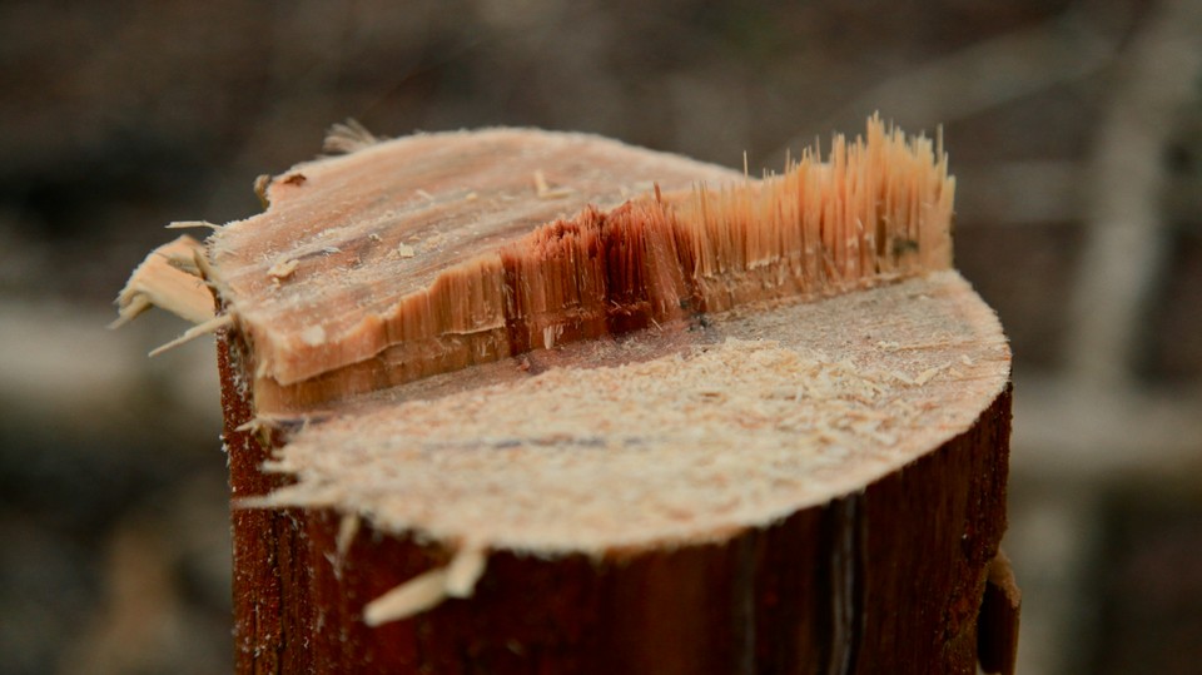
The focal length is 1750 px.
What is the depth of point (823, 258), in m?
0.310
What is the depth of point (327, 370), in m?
0.259
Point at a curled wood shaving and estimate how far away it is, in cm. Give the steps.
Location: (428, 589)
Opposite edges: (363, 621), (487, 559)
Size in the image = √((487 - 363)² + (621 - 559)²) = 139 px
True size ≈ 1.7 cm
Distance = focal length × true size / size in the image = 1750 × 1.7 / 139 = 21.4 cm
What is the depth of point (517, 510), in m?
0.224
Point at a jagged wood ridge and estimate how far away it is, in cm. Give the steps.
Location: (629, 268)
Opposite edges: (253, 358), (949, 188)
Size in the image = √((949 - 253)² + (358 - 188)²) = 716 px
True size ≈ 11.8 cm
Distance = focal length × true size / size in the image = 1750 × 11.8 / 716 = 28.8 cm
